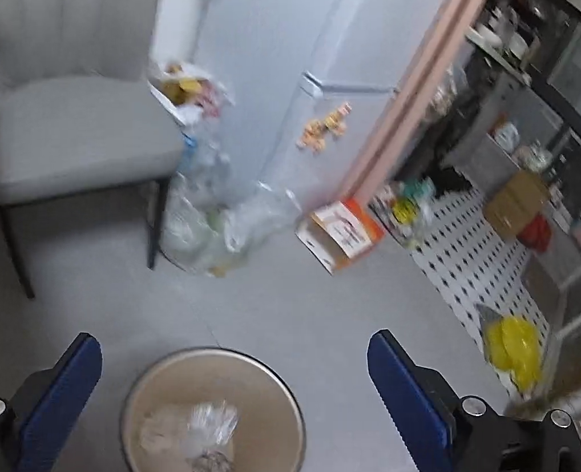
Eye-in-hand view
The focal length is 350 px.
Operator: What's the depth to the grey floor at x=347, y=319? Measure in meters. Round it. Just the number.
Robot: 1.1
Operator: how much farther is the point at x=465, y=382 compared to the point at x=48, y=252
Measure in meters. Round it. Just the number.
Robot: 0.4
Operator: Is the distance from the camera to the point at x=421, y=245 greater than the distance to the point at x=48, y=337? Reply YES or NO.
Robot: YES
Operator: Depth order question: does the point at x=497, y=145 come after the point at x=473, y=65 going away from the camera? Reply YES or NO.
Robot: YES
